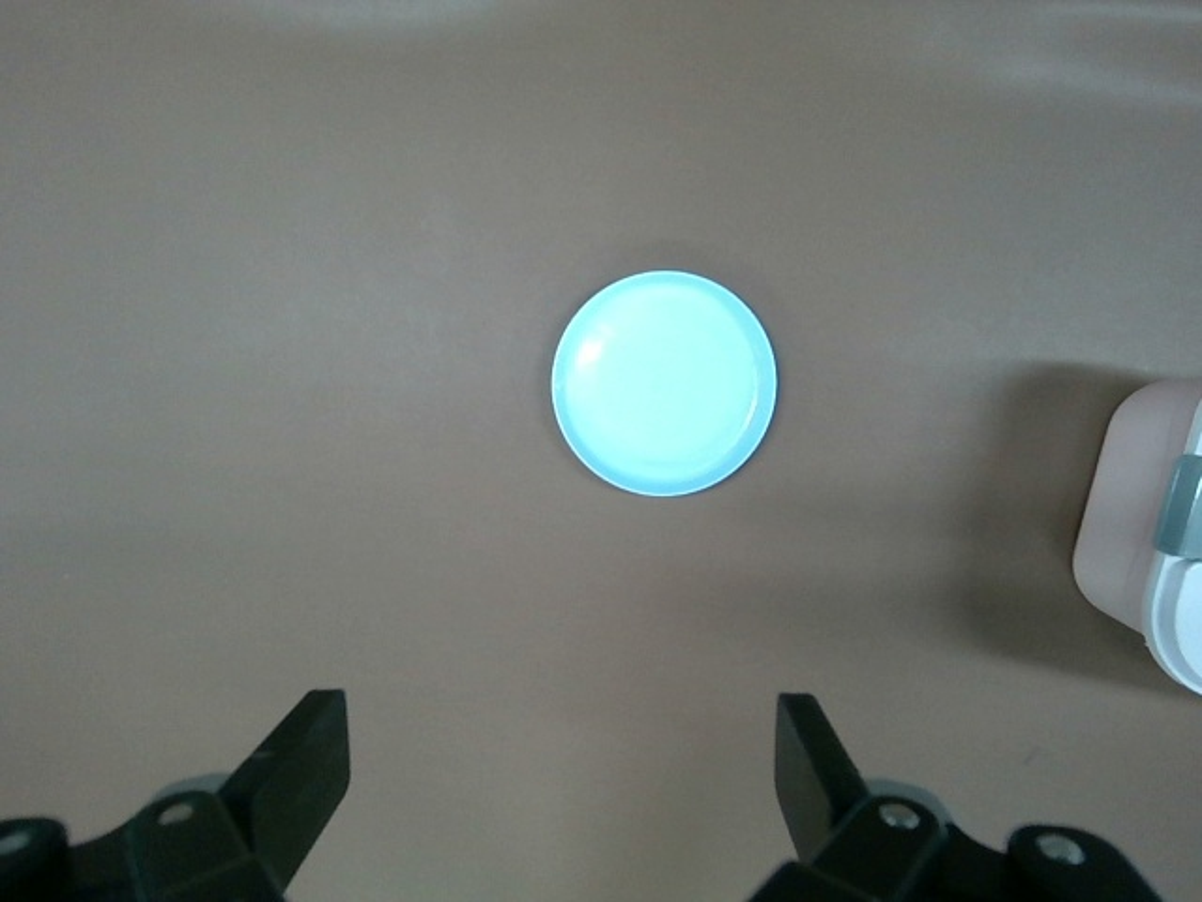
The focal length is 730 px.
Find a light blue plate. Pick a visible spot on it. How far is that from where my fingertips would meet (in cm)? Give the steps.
Where the fingertips would meet: pixel (561, 734), depth ≈ 16.4 cm
Light blue plate: pixel (665, 367), depth ≈ 61.3 cm
Ahead = object depth - fingertip depth = 61.3 - 16.4 = 44.9 cm
Right of the fingertips ≈ 6.0 cm
Down from the fingertips ≈ -13.9 cm
Total distance = sqrt(ahead^2 + right^2 + down^2) = sqrt(44.9^2 + 6.0^2 + (-13.9)^2) = 47.4 cm
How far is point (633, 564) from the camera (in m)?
0.637
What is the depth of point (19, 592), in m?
0.674
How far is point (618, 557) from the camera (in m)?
0.637
